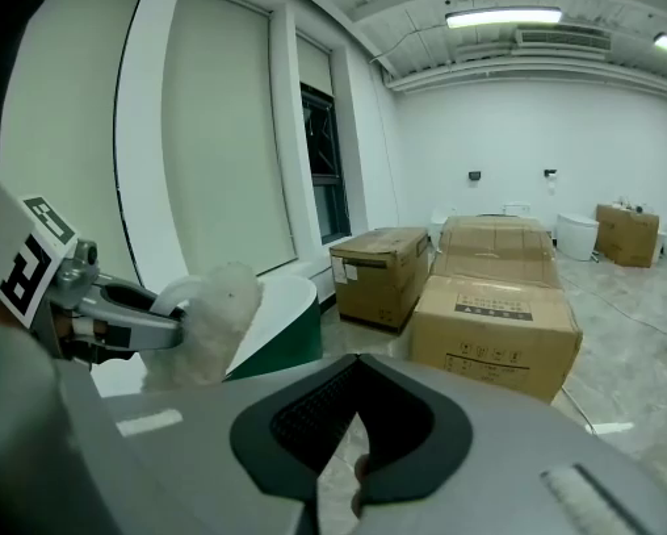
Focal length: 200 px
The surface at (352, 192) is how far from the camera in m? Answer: 1.89
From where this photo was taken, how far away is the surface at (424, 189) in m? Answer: 2.56
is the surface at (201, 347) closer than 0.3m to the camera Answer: Yes.
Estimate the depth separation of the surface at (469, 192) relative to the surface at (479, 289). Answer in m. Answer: 1.63
